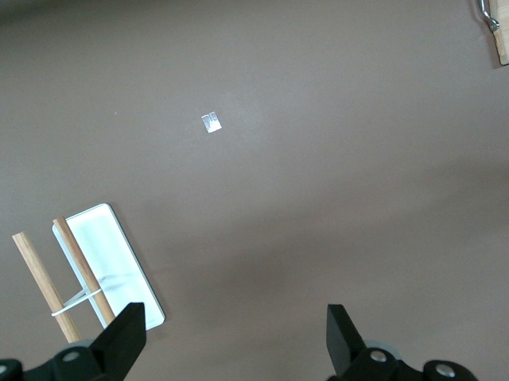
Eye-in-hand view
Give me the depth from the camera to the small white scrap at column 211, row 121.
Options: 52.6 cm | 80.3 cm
52.6 cm

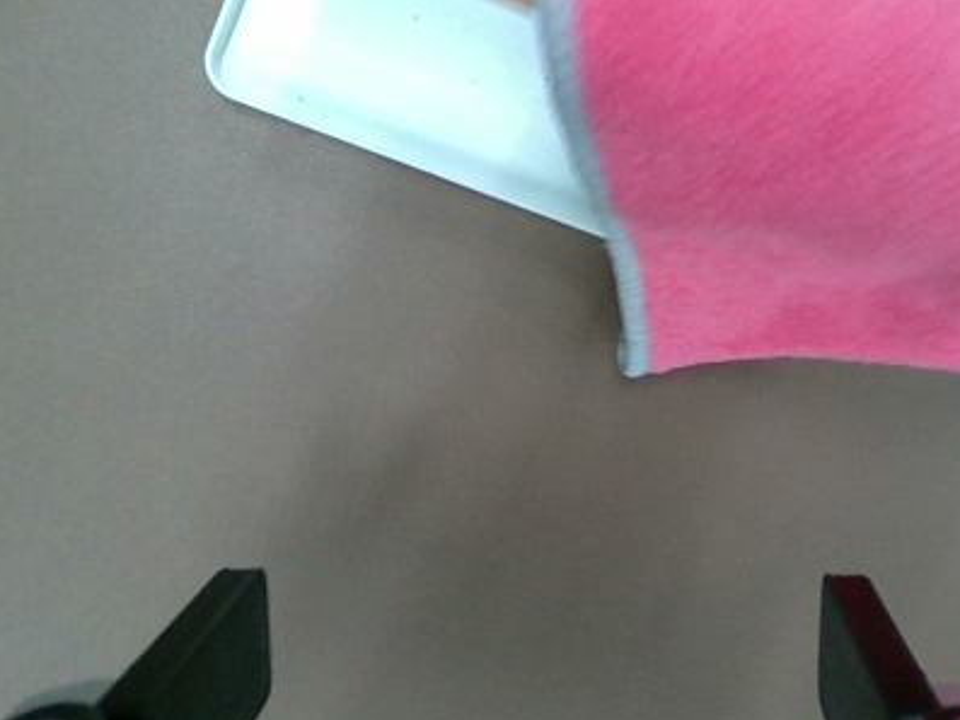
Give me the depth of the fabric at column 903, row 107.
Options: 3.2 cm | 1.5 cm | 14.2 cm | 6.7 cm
14.2 cm

